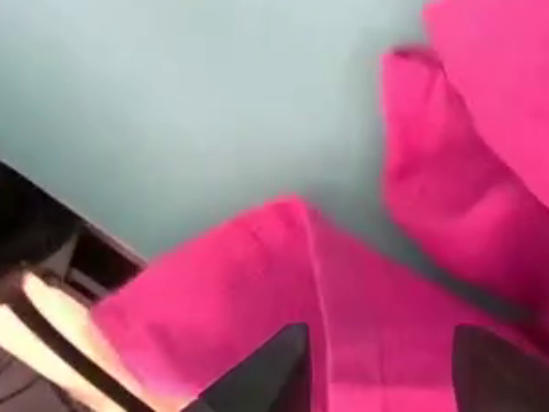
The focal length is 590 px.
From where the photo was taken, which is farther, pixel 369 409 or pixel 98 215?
pixel 98 215

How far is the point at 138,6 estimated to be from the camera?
184 millimetres

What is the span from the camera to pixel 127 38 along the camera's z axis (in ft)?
0.625

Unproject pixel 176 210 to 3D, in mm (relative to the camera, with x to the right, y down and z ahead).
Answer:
(-35, 2, 215)

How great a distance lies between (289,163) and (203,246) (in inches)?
1.52

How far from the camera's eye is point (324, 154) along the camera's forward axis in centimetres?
18.3

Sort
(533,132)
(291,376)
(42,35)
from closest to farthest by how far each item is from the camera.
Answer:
1. (291,376)
2. (533,132)
3. (42,35)

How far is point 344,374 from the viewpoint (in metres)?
0.143

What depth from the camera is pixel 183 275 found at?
0.192 m

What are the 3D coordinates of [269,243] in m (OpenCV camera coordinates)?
(-0.001, 0.012, 0.186)

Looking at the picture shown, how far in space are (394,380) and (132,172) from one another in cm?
12.1

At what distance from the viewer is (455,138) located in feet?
0.514

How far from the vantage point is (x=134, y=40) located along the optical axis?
0.623ft

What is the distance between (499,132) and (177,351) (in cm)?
12.1

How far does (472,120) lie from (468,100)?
0.011 m

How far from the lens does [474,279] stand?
0.545ft

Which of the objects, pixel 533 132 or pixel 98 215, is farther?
pixel 98 215

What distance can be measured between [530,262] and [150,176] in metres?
0.130

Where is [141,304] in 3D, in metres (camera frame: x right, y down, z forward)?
(-0.044, 0.033, 0.196)

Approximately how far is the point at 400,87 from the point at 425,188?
0.029m

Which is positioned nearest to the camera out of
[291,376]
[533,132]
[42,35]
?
[291,376]

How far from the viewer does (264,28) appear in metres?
0.172
